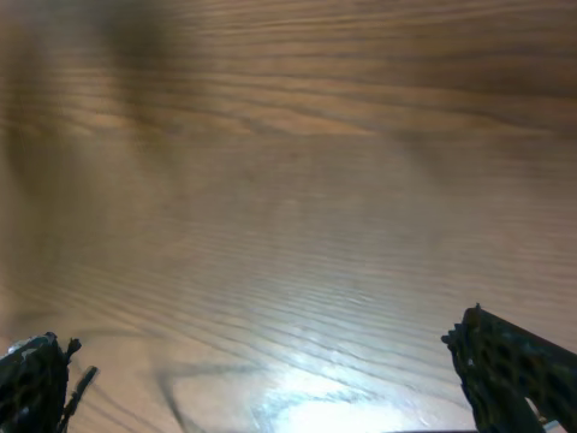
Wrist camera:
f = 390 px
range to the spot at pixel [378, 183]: 28.0 centimetres.
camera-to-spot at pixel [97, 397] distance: 34.6 centimetres.
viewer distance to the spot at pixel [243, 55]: 32.2 centimetres.
